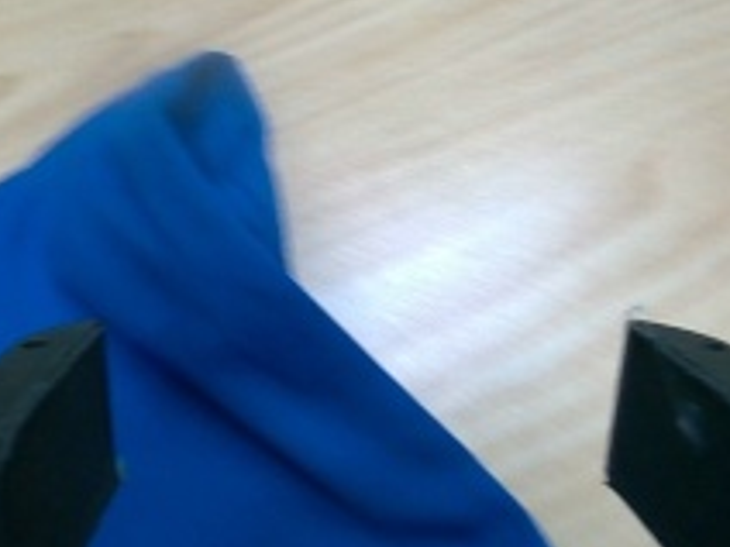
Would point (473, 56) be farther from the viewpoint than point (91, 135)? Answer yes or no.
yes

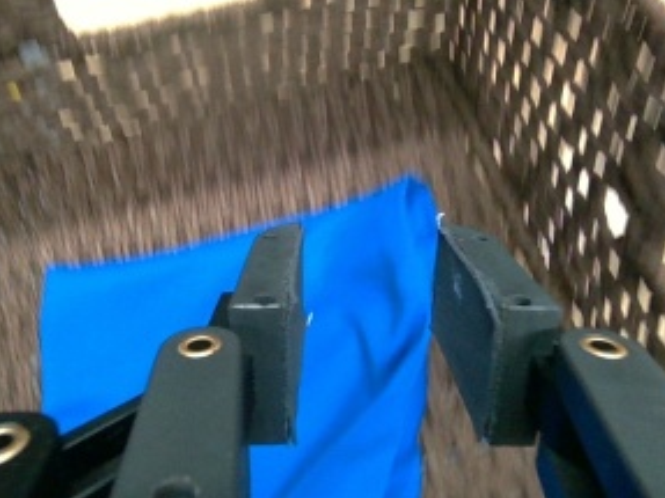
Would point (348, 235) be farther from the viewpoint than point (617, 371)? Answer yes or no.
yes

